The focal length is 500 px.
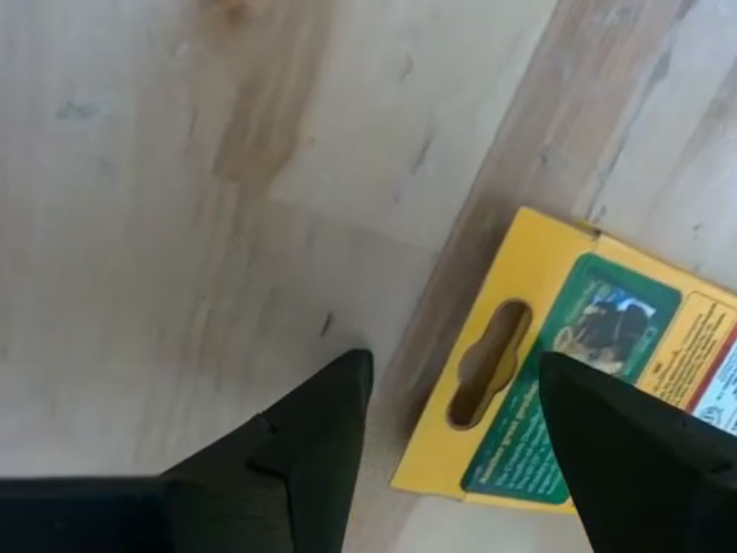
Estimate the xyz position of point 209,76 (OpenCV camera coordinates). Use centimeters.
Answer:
(-2.3, -2.9, 7.5)

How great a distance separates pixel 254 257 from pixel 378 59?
0.127 ft

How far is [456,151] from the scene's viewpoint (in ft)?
0.28

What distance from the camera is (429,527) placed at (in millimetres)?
126

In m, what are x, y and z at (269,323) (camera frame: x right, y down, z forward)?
(-0.018, 0.009, 0.094)

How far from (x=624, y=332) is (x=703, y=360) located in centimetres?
2.5

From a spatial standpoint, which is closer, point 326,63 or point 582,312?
point 326,63

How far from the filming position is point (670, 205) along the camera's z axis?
97 millimetres

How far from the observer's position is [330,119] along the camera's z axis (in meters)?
0.08

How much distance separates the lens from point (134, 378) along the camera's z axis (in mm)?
89

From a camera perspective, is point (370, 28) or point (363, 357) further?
point (363, 357)

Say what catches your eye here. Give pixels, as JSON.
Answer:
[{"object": "packet", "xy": [634, 377]}]

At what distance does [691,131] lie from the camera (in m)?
0.09

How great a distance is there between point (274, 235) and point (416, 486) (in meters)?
0.07

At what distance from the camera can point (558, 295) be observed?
3.84 inches

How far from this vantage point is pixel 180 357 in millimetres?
88

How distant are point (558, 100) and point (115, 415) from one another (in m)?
0.10
